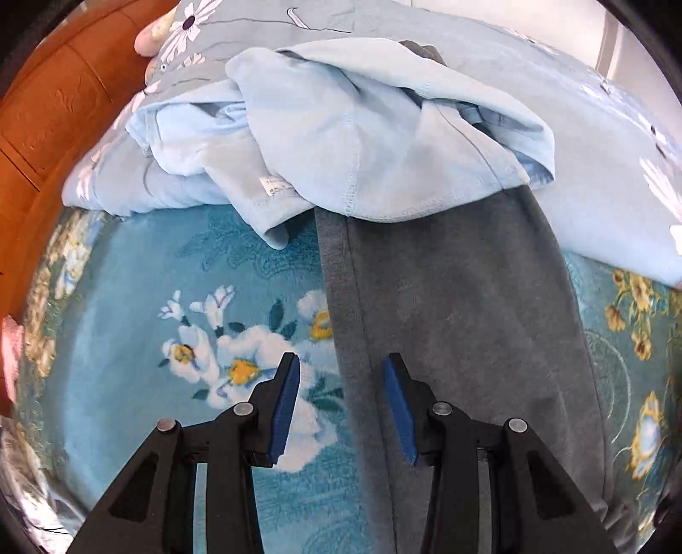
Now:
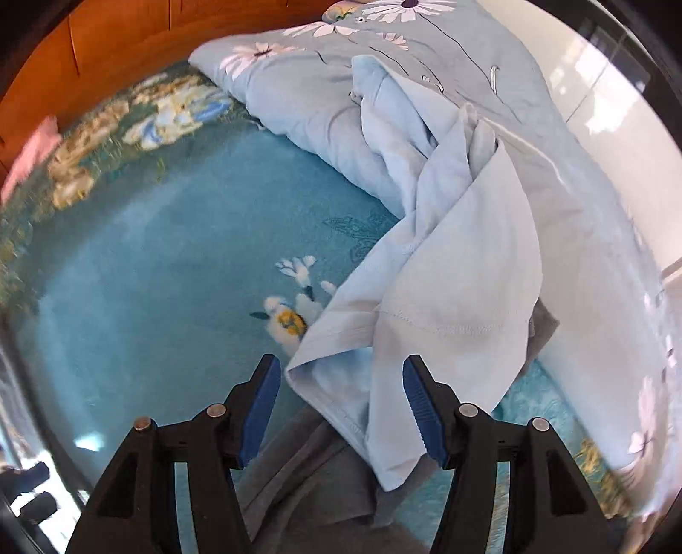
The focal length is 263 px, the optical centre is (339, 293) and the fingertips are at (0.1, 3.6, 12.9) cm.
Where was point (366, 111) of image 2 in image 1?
[158, 151]
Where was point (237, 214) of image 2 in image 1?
[129, 296]
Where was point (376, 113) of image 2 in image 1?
[165, 144]
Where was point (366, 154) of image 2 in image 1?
[174, 179]
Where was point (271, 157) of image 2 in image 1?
[134, 235]
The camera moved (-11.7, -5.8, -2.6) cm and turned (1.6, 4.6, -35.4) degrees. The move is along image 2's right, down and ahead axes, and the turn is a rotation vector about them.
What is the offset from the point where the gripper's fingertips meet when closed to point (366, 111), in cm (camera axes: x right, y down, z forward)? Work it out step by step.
In image 1: (158, 151)
Lens distortion: too large to triangulate
Estimated depth ~ 23.5 cm
Right of the camera ~ 2.9 cm
Down from the camera ~ -19.9 cm
Offset = (right, down, depth) - fingertips = (2.9, -19.9, 23.5) - (0.1, 3.6, 12.9) = (2.8, -23.5, 10.6) cm
Would closing now pinch that exact spot? no
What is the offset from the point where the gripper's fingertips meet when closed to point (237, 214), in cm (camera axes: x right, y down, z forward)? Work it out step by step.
In image 1: (129, 296)
Lens distortion: too large to triangulate
Estimated depth ~ 23.4 cm
Right of the camera ~ -10.0 cm
Down from the camera ~ -7.7 cm
Offset = (right, down, depth) - fingertips = (-10.0, -7.7, 23.4) - (0.1, 3.6, 12.9) = (-10.1, -11.3, 10.5) cm
Would closing now pinch that exact spot? no
